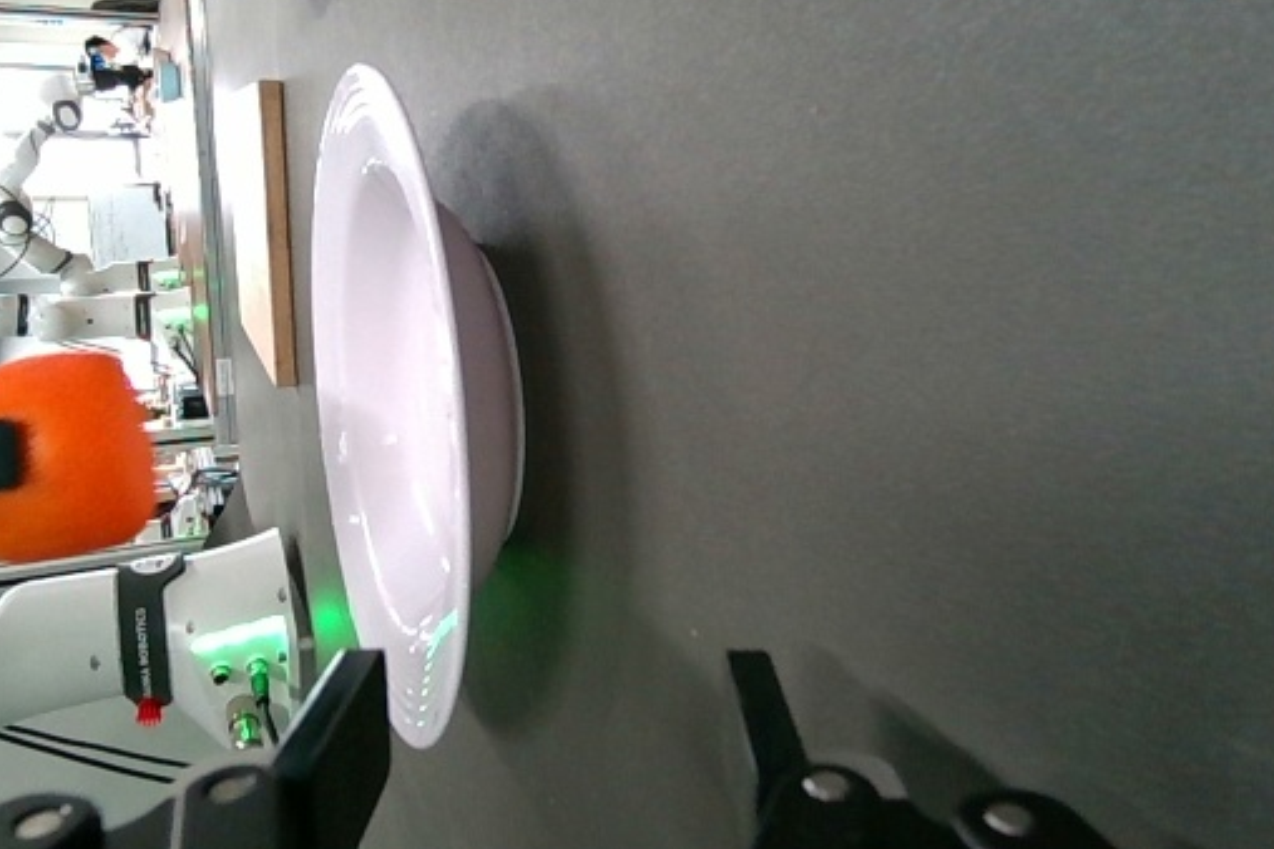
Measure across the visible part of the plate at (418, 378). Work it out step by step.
True span: about 16.5 cm
Opposite edges: (389, 86), (449, 713)
Span in pixels = sqrt((449 - 389)^2 + (713 - 86)^2) = 630 px
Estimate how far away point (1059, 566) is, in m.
0.119
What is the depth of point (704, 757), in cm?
20.1
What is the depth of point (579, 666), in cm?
26.0
